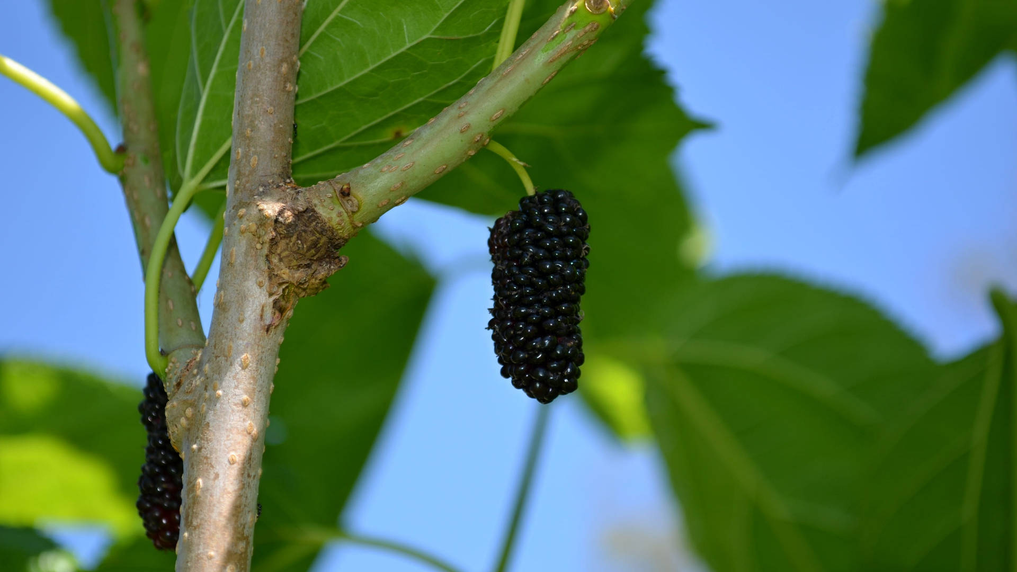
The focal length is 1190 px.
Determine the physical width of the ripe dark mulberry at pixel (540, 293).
Roughly 1.1 cm.
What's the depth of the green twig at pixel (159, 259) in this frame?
The depth is 15.4 cm.
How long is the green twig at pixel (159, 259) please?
Estimated 3.0 cm.
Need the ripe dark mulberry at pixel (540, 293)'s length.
I'd put the ripe dark mulberry at pixel (540, 293) at 2.7 cm.
